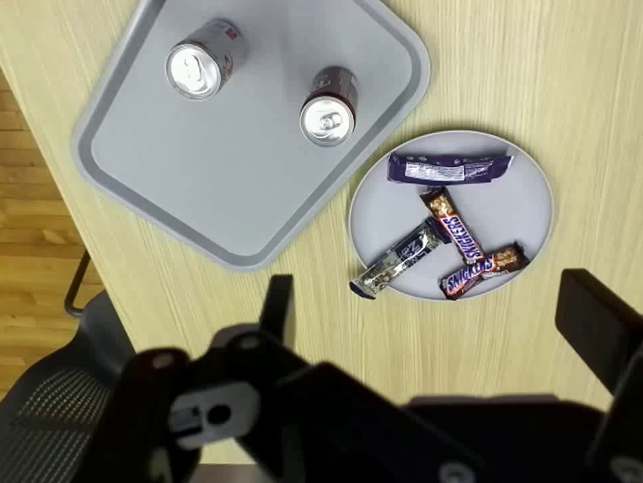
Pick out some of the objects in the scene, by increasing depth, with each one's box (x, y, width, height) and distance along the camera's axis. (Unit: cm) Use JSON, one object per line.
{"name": "soda can", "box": [166, 19, 80, 82], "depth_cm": 46.8}
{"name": "soda can", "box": [300, 66, 58, 81], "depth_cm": 48.7}
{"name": "purple wrapped bar", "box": [388, 152, 126, 34], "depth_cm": 59.1}
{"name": "snickers bar", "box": [421, 187, 65, 77], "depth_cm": 61.7}
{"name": "gray plate", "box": [349, 131, 205, 170], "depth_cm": 63.8}
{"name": "gray tray", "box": [72, 0, 358, 270], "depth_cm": 64.7}
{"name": "snickers bar", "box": [440, 243, 89, 57], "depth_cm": 65.7}

